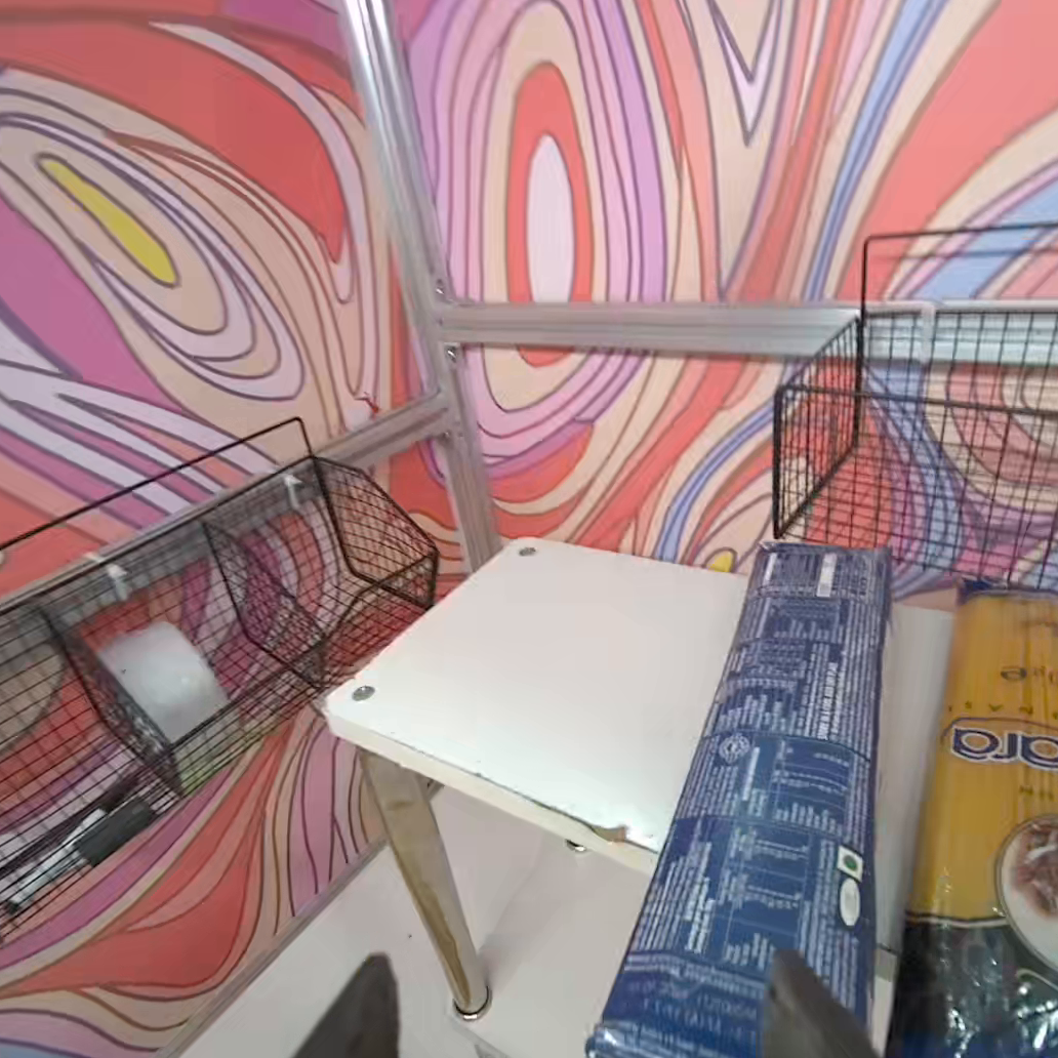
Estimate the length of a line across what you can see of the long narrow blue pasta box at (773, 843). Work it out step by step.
Physical span ~ 6.5 cm
Endpoints: (676, 809), (873, 878)
Apparent span = sqrt((873 - 676)**2 + (878 - 809)**2) = 209 px
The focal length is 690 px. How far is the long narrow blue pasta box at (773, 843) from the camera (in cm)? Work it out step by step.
Distance = focal length * physical span / apparent span = 690 * 6.5 / 209 = 21.5 cm
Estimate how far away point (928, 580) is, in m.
0.565
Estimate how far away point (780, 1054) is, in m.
0.085
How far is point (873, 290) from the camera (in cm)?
49.3
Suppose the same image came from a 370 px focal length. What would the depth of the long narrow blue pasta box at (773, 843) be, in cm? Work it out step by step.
Distance = focal length * physical span / apparent span = 370 * 6.5 / 209 = 11.5 cm
